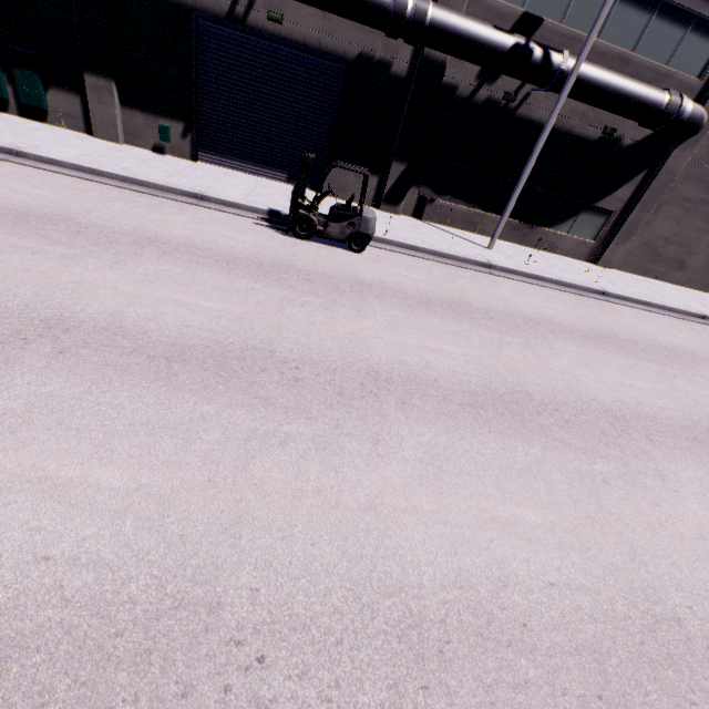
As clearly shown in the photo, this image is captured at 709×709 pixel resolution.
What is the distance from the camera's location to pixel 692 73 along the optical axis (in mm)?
13195

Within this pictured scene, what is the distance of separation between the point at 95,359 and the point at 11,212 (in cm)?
564

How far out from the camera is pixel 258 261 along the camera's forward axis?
28.7ft

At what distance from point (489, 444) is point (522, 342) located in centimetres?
422

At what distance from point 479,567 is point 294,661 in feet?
7.00

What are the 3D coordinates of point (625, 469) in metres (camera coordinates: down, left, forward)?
(1.91, -4.50, 5.89)

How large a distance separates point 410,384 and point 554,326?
251 inches

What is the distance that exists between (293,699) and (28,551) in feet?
8.30

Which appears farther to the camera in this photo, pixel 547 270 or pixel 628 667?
pixel 547 270

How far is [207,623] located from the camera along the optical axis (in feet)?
9.67

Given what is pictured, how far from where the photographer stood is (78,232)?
768 cm

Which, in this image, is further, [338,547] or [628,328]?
[628,328]

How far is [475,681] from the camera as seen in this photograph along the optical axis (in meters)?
3.08

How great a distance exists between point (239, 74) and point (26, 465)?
14308 millimetres

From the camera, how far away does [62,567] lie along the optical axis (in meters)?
3.00

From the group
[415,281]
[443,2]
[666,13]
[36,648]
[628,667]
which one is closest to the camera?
[36,648]

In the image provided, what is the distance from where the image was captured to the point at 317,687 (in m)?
2.80

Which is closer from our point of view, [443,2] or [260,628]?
[260,628]

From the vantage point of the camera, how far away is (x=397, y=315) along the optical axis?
8312 millimetres

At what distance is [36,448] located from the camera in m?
3.75

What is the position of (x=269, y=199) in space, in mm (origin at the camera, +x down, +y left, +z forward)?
(-5374, 2947, 12328)

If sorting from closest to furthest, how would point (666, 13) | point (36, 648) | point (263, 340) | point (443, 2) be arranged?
point (36, 648), point (263, 340), point (443, 2), point (666, 13)

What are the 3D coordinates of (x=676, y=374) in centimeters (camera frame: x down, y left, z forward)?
(56, -873, 962)
